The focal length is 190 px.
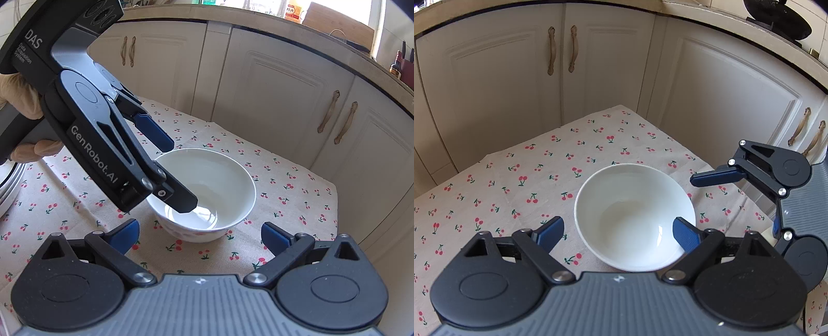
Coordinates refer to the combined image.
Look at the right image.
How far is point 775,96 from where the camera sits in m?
0.393

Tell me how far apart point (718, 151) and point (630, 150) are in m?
0.497

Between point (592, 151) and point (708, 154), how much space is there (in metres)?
0.557

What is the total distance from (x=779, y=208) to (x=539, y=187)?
10.05 inches

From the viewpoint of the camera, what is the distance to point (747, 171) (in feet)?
0.488

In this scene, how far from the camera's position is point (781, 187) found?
0.120m

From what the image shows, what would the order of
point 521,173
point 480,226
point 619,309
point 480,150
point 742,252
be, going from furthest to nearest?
point 480,150, point 521,173, point 480,226, point 742,252, point 619,309

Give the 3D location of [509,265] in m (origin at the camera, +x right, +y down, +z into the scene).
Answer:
(-0.041, 0.035, 0.058)

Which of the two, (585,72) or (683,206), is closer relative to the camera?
(683,206)

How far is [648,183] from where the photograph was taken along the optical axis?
7.96 inches

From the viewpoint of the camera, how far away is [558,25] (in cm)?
37.5

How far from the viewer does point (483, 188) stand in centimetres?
21.1

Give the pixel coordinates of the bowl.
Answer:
(634,217)

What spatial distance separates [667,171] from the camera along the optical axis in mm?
270

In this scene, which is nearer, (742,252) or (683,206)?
(742,252)

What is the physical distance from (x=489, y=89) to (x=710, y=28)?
0.663 meters

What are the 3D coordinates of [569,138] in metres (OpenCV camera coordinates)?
(-0.078, -0.056, 0.296)

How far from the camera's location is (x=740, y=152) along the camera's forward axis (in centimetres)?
16.9
